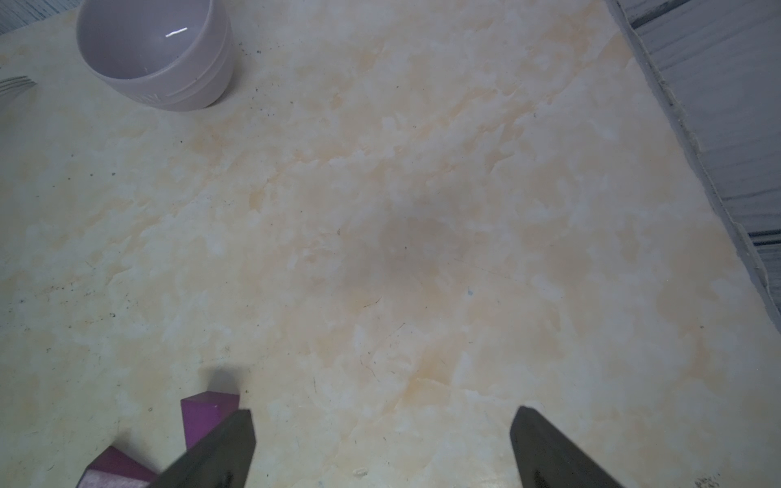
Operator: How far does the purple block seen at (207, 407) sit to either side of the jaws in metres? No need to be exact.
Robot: left: 0.13
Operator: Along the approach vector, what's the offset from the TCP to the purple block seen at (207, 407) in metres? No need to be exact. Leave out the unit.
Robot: 0.07
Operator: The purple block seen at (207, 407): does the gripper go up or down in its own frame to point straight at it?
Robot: down
